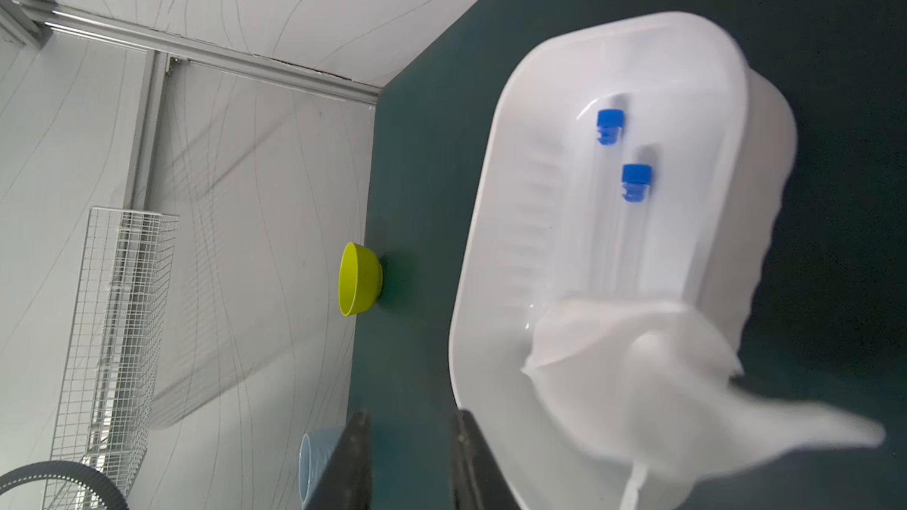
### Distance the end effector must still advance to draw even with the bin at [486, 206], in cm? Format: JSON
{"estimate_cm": 20.2}

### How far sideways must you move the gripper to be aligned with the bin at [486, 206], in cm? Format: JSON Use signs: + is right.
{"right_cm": 6.0}

